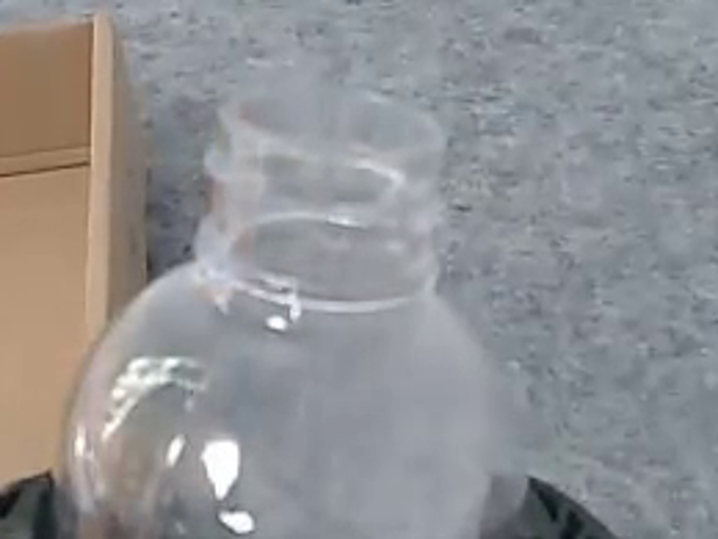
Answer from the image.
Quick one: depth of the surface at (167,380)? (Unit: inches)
4.8 in

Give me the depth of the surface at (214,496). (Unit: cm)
11.7 cm

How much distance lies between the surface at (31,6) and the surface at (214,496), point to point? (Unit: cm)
33.6 cm

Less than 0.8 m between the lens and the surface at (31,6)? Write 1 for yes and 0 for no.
1

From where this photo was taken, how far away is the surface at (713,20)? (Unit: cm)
38.2 cm

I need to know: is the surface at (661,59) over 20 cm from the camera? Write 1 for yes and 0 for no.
1

